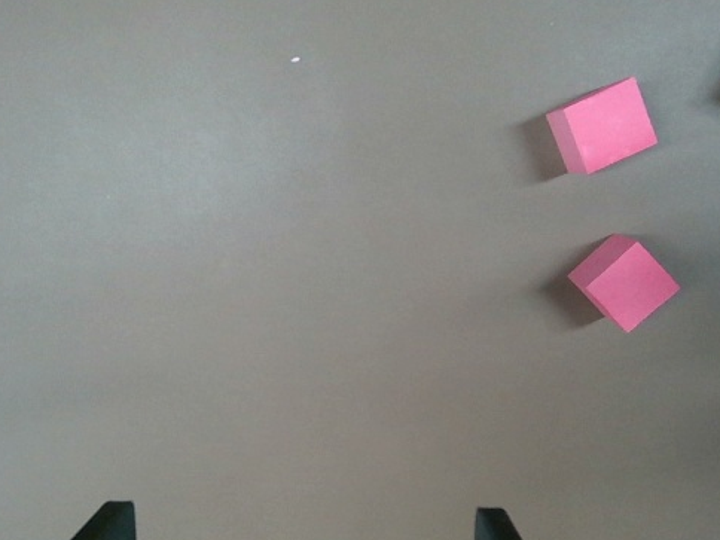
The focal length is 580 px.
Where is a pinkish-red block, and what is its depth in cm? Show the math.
Pixel: (603, 127)
Endpoints: (589, 93), (616, 161)
Size in the image = √((616 - 589)² + (161 - 93)²) = 73 px
Actual size ≈ 6.1 cm
Depth = focal length · actual size / size in the image = 580 · 6.1 / 73 = 48.5 cm
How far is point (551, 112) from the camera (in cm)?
52.6
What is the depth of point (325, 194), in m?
0.570
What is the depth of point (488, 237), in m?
0.568
